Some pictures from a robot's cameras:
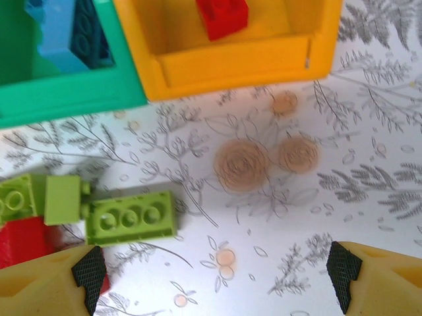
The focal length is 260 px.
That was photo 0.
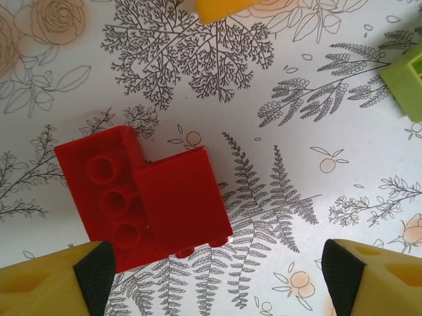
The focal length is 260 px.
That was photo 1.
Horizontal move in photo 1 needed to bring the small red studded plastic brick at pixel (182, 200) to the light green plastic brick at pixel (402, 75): right.
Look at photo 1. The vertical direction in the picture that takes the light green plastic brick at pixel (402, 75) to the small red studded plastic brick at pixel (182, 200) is down.
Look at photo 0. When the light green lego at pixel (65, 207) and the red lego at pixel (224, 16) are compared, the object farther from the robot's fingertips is the red lego.
